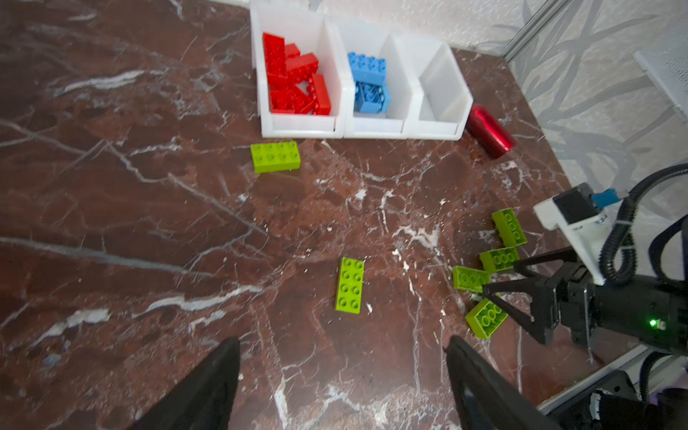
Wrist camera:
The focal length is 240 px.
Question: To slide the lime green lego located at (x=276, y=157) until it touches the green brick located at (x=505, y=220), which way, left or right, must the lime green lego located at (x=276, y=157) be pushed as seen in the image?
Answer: right

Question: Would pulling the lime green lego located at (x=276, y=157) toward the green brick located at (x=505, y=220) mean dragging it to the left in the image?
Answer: no

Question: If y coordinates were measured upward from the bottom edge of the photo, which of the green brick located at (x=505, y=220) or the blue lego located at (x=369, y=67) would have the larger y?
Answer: the blue lego

